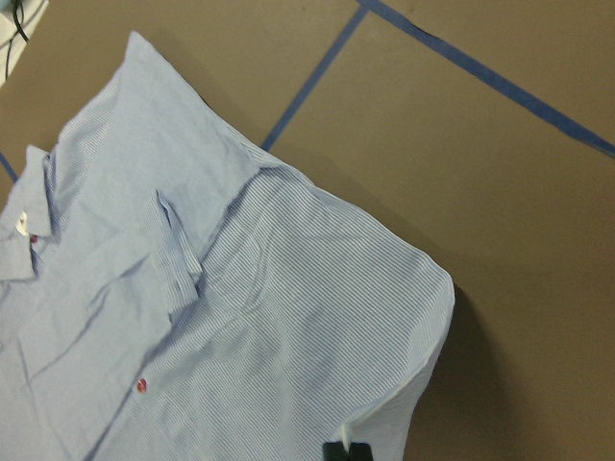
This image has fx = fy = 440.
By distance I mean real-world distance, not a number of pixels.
The distance of point 420,199 from point 72,203 is about 15.5 inches.
Given point 435,180 and point 572,308, the farther one from the lens is point 435,180.
Point 72,203 has a depth from the camera of 20.0 inches.
From the camera's viewpoint, the closer of point 576,53 and point 55,252 is point 576,53.
